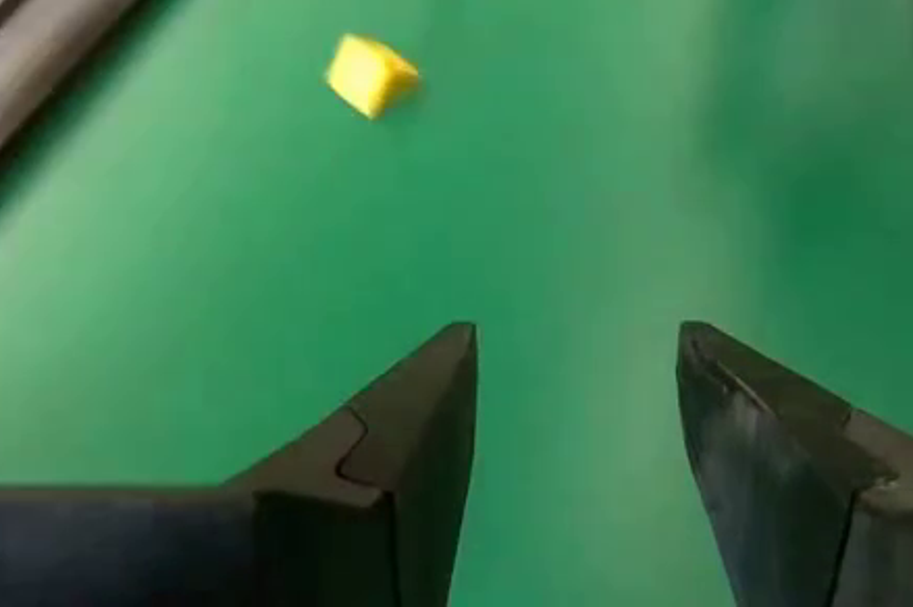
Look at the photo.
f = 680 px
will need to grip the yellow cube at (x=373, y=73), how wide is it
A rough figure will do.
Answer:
Roughly 5 cm.
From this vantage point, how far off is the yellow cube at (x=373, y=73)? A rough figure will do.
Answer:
Maybe 36 cm.
